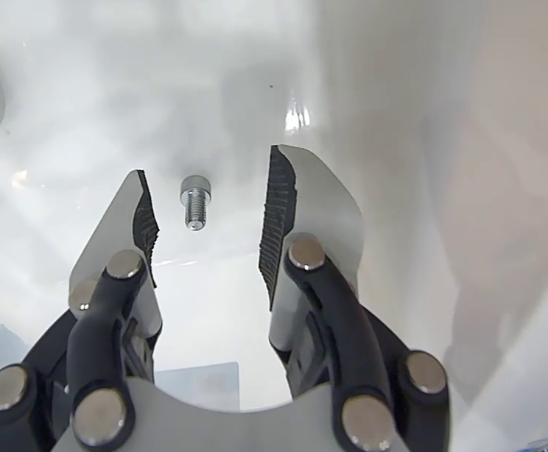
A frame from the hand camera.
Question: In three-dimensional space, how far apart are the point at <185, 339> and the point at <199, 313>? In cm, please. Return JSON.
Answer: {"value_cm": 4.1}

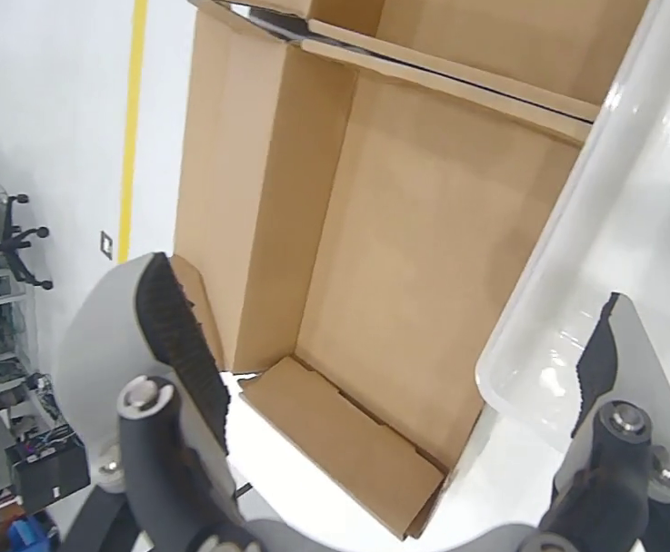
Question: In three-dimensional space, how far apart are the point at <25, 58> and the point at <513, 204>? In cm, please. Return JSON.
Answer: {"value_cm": 312.8}

